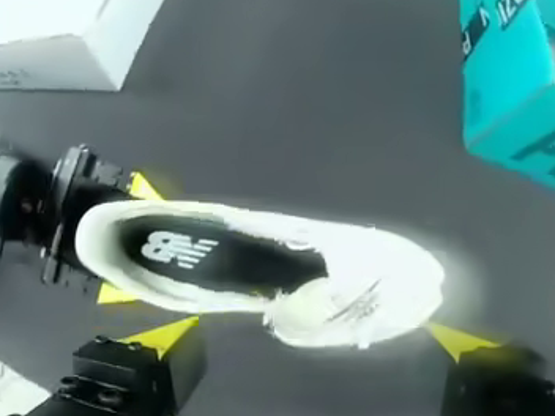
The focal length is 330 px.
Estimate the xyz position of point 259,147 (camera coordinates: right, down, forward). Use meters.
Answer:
(-0.018, -0.059, 0.325)

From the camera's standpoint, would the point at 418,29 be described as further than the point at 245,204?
Yes

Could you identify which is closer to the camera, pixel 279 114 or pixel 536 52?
pixel 536 52

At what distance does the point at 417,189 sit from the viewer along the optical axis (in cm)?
31.8

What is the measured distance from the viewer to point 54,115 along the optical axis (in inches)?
13.07

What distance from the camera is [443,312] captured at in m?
0.291

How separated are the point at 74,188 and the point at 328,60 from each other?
296 millimetres

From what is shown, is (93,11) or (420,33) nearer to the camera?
(93,11)

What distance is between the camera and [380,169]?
322mm

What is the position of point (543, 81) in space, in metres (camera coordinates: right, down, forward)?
(0.206, -0.101, 0.185)

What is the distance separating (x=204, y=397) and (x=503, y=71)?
0.426 meters

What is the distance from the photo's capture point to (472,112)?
0.314 m

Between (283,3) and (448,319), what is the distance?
0.415 m

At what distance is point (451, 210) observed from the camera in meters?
0.314

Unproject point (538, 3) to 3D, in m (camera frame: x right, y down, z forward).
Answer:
(0.387, -0.316, 0.317)

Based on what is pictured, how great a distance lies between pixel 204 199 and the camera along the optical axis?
31.4cm

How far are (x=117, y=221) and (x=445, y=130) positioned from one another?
0.337 m

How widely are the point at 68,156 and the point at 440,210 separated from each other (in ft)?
1.203

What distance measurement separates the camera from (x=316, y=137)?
32.7 centimetres

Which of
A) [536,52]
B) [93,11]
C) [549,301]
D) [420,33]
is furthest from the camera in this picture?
[420,33]

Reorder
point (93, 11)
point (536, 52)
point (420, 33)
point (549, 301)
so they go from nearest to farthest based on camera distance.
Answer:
point (536, 52)
point (93, 11)
point (549, 301)
point (420, 33)

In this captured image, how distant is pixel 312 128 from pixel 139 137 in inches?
7.16

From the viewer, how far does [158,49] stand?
1.144ft
